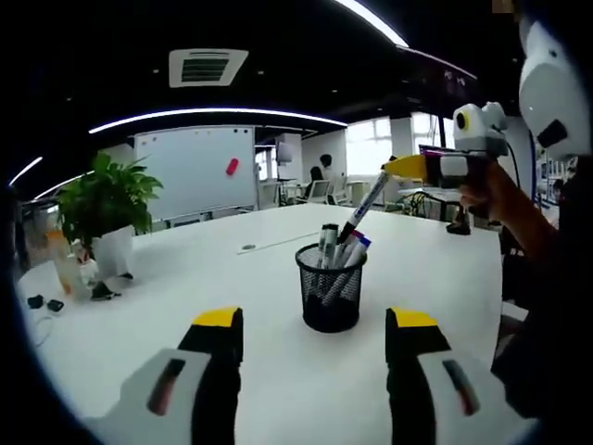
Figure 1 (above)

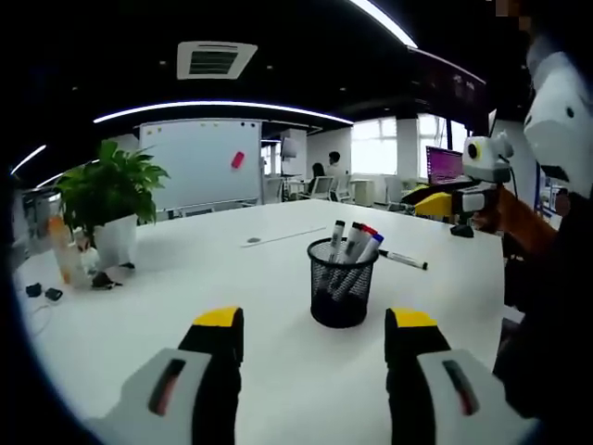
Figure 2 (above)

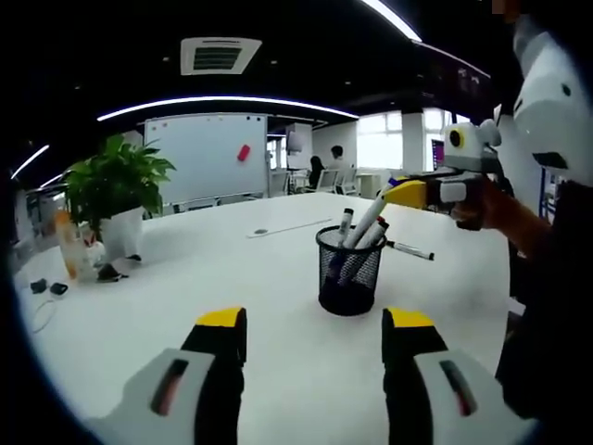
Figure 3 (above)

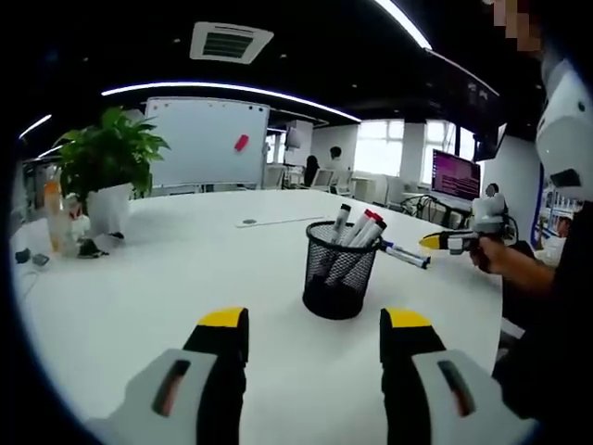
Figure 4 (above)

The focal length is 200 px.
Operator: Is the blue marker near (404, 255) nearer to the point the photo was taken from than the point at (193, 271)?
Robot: No.
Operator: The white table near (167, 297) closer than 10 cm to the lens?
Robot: No.
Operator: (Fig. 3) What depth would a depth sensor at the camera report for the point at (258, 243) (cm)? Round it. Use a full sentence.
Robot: The estimated depth of the point at (258, 243) from the camera is 50 cm.
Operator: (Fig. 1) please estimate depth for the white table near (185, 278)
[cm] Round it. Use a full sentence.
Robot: The z-distance from the camera to the white table near (185, 278) is 39 cm.
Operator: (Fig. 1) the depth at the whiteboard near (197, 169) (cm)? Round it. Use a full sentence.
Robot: Measured from the camera, the whiteboard near (197, 169) is 117 cm away.
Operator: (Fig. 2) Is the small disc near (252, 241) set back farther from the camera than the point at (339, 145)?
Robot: No.
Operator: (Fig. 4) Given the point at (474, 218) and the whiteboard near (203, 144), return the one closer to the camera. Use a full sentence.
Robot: Between the point at (474, 218) and the whiteboard near (203, 144), the lens is nearest to the point at (474, 218).
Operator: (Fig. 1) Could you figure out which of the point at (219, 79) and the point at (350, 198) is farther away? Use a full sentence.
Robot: Of the point at (219, 79) and the point at (350, 198), the one farther from the camera is the point at (350, 198).
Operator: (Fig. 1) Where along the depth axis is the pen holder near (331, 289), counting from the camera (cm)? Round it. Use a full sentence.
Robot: In camera coordinates, the pen holder near (331, 289) has a depth of 22 cm.
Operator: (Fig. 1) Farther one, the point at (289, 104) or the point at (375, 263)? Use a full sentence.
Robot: Comparing the point at (289, 104) with the point at (375, 263), the object at greater depth is the point at (289, 104).
